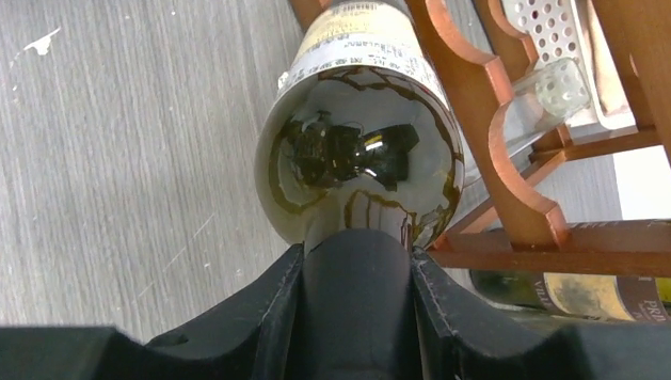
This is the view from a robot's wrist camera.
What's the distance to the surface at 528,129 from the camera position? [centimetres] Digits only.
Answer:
43.2
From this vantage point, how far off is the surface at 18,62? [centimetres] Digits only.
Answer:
28.0
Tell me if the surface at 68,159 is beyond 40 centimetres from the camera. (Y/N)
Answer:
N
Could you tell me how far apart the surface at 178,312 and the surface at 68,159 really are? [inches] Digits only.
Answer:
4.6
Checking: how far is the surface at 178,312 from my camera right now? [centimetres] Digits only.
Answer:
30.6
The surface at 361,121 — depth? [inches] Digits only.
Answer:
5.5
